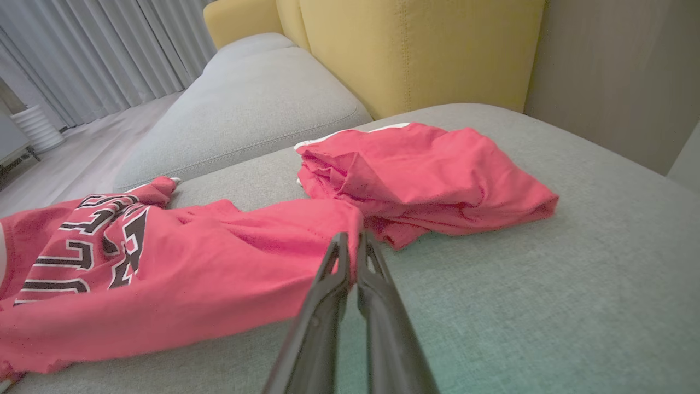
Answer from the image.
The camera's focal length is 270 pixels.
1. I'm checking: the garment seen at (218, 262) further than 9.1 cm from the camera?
yes
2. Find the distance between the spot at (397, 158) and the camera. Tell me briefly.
The distance from the camera to the spot at (397, 158) is 23.4 cm.
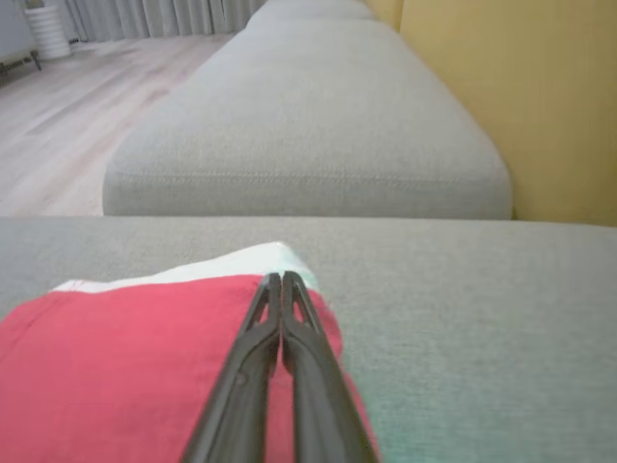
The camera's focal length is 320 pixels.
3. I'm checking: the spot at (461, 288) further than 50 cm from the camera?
no
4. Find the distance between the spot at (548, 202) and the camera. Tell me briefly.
The distance from the camera to the spot at (548, 202) is 42.9 cm.
